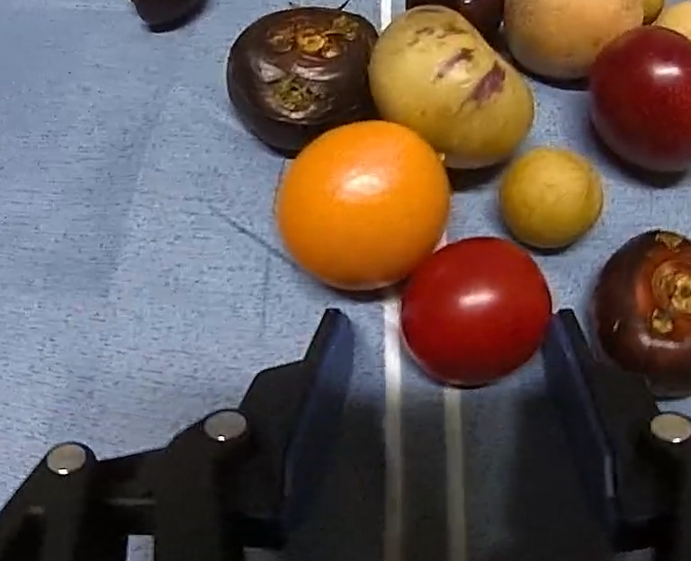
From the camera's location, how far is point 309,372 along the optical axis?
0.099 metres

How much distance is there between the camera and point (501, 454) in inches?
4.52

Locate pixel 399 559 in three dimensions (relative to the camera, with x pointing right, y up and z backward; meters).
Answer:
(0.009, -0.060, -0.106)

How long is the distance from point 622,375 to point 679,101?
0.246ft

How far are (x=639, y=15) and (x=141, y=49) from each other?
0.163 meters

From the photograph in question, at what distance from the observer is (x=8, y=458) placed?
11.8cm

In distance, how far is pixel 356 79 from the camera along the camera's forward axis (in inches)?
5.39

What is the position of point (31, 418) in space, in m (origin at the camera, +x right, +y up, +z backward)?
(-0.081, -0.038, -0.122)

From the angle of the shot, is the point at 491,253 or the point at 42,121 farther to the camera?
the point at 42,121

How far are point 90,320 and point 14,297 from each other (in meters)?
0.028

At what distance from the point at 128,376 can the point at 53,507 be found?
59mm

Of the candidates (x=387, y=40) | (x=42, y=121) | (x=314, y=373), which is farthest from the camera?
(x=42, y=121)

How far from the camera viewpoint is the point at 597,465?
7.5 centimetres

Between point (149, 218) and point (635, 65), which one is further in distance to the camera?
point (149, 218)

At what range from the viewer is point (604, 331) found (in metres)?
0.114

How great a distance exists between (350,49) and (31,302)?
11.2 centimetres

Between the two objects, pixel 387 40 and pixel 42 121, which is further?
pixel 42 121

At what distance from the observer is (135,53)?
16.8 centimetres

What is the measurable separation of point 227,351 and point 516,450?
6.9cm

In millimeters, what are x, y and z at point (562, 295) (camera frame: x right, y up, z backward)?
(53, -5, -130)

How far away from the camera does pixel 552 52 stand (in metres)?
0.142

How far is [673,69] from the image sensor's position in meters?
0.113

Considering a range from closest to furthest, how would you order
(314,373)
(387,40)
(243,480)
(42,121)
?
1. (243,480)
2. (314,373)
3. (387,40)
4. (42,121)
